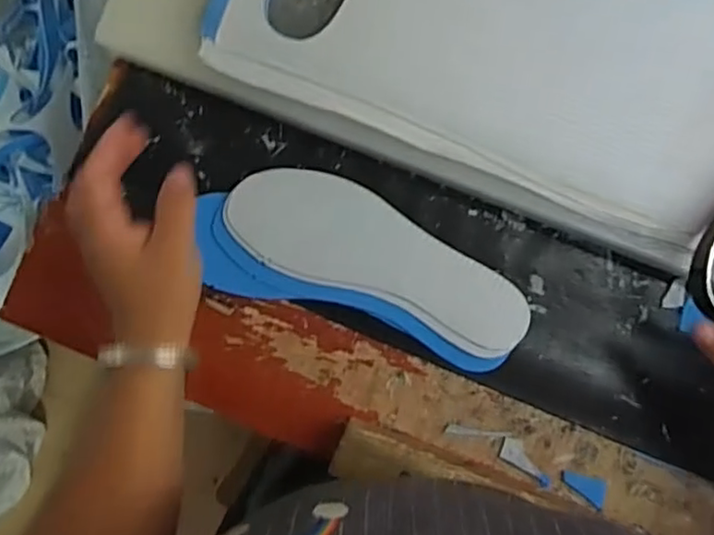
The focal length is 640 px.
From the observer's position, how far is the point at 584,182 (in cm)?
49.4

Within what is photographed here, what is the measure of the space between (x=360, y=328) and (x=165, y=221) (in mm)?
186

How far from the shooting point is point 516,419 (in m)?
0.50

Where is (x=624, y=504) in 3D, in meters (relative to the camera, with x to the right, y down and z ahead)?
(0.202, 0.179, 0.487)

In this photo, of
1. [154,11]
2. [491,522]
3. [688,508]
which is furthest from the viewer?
[154,11]

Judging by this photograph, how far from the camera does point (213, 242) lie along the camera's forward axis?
1.706ft

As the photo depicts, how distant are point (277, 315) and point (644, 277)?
0.971 feet

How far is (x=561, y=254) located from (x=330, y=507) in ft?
1.00

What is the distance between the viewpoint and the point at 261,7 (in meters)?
0.51

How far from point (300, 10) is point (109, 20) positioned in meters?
0.16

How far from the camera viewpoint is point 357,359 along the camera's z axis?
511mm

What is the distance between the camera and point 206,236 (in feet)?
1.71

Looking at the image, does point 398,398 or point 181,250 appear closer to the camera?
point 181,250

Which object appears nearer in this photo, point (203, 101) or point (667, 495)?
point (667, 495)

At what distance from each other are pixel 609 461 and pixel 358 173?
0.986 feet

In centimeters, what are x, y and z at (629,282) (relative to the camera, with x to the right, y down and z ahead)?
(21.9, 1.2, 51.6)

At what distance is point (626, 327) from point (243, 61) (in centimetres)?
36.9

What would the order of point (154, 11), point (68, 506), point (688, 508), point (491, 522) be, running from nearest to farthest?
point (491, 522) → point (68, 506) → point (688, 508) → point (154, 11)

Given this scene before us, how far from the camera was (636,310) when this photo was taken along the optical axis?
0.51 metres

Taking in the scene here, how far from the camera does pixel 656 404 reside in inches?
19.76

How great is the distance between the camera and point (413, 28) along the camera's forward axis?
51.0 cm

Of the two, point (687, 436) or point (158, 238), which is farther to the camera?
point (687, 436)

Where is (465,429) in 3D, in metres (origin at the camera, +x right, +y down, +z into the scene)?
(0.084, 0.126, 0.501)
